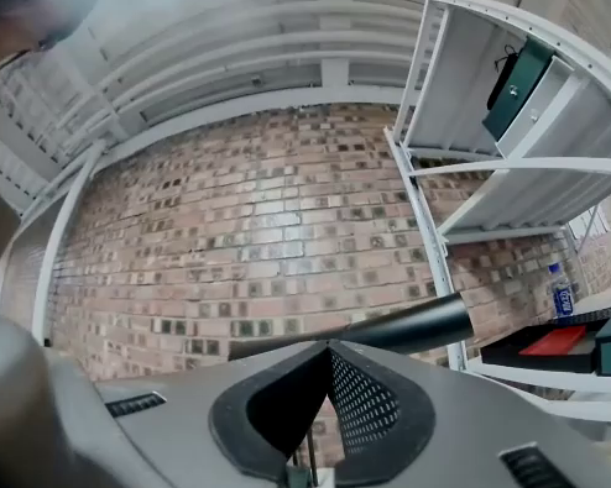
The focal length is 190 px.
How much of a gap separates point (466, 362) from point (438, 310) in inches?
19.98

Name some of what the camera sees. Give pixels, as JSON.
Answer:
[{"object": "stem", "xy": [293, 456]}]

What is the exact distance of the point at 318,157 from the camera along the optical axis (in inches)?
32.83

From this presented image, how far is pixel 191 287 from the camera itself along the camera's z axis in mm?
665

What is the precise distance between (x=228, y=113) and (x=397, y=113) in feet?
3.66

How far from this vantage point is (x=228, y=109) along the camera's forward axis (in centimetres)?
114.2

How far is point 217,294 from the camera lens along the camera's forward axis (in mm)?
642

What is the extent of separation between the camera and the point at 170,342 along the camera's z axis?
1.938 feet

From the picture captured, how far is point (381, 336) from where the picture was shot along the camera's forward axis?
172 mm

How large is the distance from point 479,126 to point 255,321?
1236 mm

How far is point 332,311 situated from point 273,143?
0.85 meters

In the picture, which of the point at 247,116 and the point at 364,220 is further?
the point at 247,116

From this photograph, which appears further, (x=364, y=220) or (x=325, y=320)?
(x=364, y=220)

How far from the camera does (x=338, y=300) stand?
1.897 ft

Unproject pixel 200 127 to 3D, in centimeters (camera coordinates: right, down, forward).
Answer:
(-72.9, -78.6, 110.2)

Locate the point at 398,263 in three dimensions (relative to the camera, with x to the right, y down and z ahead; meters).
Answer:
(0.322, 0.069, 0.594)

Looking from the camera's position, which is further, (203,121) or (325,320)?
(203,121)

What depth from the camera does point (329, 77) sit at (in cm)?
106.4
